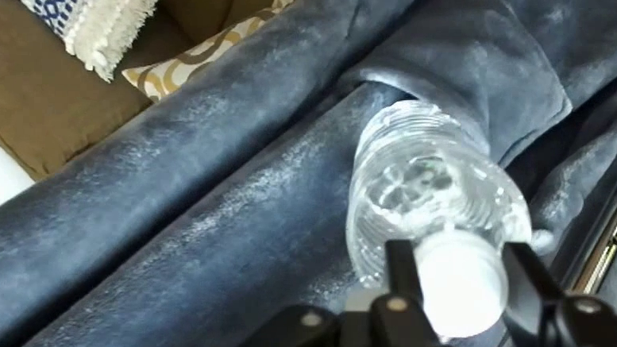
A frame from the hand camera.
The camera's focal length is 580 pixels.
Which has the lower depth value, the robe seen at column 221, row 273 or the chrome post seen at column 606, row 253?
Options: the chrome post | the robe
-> the robe
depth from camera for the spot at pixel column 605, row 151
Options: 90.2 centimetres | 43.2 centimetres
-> 43.2 centimetres
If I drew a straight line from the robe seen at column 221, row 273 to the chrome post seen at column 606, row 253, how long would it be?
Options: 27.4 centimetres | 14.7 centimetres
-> 27.4 centimetres
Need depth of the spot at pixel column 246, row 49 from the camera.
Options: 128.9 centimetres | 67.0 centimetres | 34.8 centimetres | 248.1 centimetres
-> 34.8 centimetres
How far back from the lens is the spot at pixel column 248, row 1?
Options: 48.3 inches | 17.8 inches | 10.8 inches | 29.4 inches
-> 48.3 inches
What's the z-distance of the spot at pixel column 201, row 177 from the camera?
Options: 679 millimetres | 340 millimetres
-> 340 millimetres
